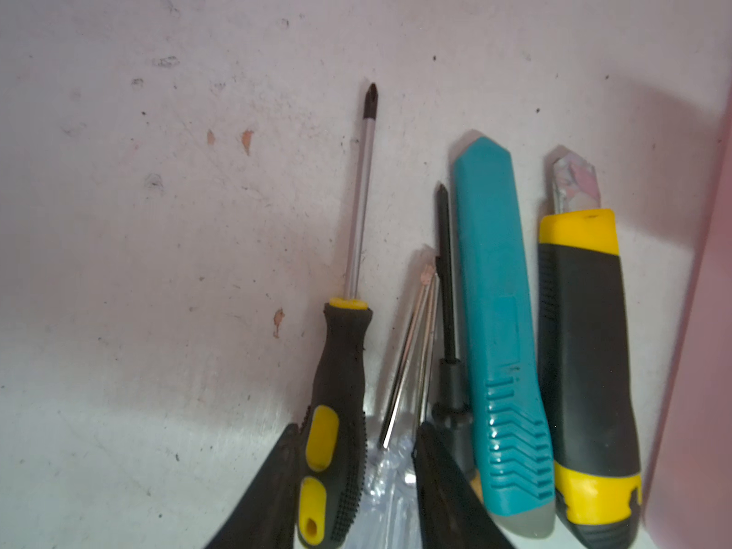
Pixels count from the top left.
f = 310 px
Prompt: What's the distance to the teal utility knife seen at [497, 309] from the camera position in centimeters?
Response: About 12.3 cm.

Prompt: How far is point [216, 77] from where the picture was taken in centimeters?
Response: About 10.6 cm.

Prompt: the depth at the black-and-yellow rubber-handled screwdriver seen at [341, 380] in centimeters?
Response: About 10.9 cm.

Prompt: Say the depth of the yellow-and-black utility knife seen at [583, 333]. Give it in centimeters.
Response: About 12.8 cm.

Prompt: How far is point [601, 165] from me, looking through this camera in centimeters?
Response: About 13.8 cm.

Prompt: Let me know the depth of point [44, 359]. Give it in centimeters.
Response: About 10.5 cm.

Prompt: Work out how far point [107, 314] is from the camera's viewpoint. Give it in centimeters.
Response: About 10.7 cm.

Prompt: Tell me how far into the scene point [61, 440] sits, measured from the camera. Give it in centimeters.
Response: About 10.9 cm.

